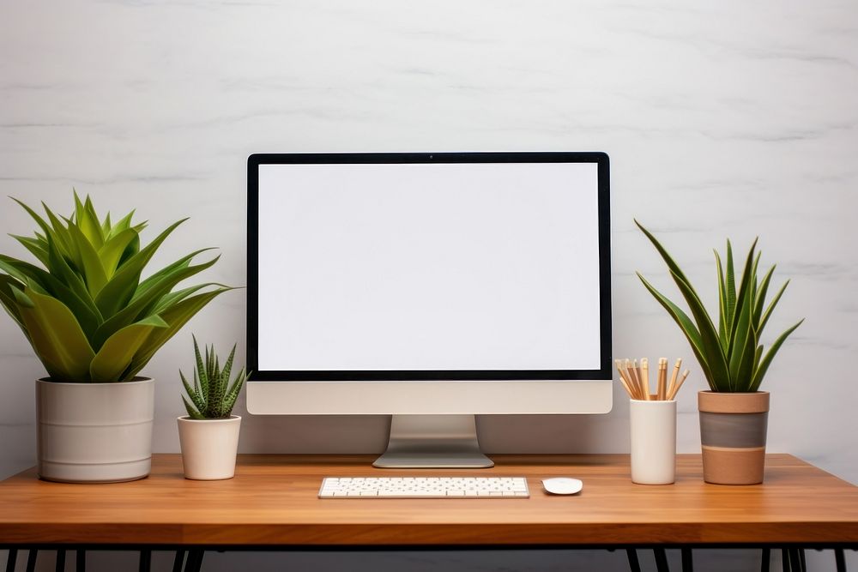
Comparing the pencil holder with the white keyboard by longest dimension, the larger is the white keyboard.
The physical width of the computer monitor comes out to 0.56 m.
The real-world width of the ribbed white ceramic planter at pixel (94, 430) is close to 0.17 m.
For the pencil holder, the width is 0.06 m.
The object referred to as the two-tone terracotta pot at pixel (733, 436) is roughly 0.13 m long.
